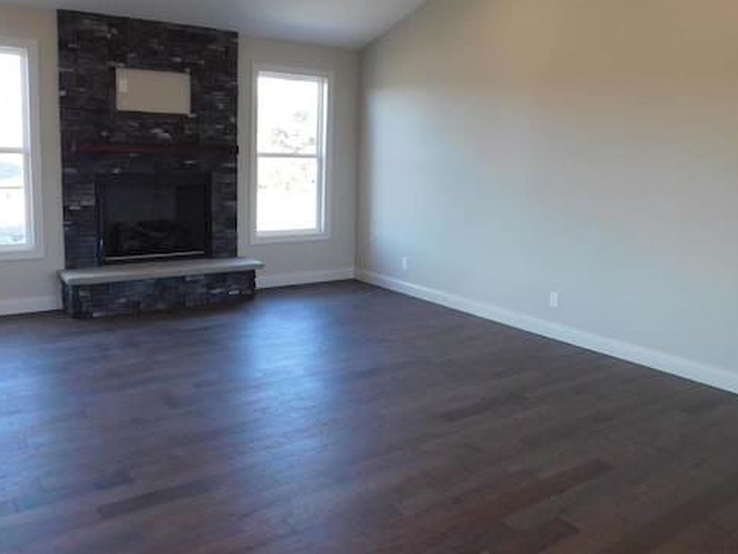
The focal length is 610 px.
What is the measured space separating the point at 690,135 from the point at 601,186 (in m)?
0.73

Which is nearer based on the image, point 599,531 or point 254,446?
point 599,531

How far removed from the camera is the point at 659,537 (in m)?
2.41

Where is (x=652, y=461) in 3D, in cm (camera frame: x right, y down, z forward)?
(135, 88, 303)

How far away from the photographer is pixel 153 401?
353 centimetres

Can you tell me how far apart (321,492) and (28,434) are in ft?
5.13

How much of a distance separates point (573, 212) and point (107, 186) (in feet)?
13.4

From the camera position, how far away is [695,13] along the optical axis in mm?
3891

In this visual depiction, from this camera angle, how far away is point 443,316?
18.5 feet

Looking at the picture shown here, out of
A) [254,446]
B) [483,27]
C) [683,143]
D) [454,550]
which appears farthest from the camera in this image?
[483,27]

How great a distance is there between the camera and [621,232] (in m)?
4.49

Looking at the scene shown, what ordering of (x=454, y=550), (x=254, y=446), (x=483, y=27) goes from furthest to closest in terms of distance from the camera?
(x=483, y=27), (x=254, y=446), (x=454, y=550)

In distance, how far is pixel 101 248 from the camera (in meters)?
5.62

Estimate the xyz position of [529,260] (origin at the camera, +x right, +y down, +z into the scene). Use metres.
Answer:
(1.35, -0.14, 5.19)

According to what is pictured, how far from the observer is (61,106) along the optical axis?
5202 mm

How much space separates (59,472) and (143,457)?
0.35 m

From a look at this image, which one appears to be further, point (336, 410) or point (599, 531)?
point (336, 410)

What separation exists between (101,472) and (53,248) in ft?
10.9

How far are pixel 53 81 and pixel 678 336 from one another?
533 cm

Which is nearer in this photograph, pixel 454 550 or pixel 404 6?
pixel 454 550

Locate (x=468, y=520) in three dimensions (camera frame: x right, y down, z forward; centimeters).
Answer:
(39, 95, 247)

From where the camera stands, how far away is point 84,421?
3241mm

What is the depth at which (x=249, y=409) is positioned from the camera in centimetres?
347
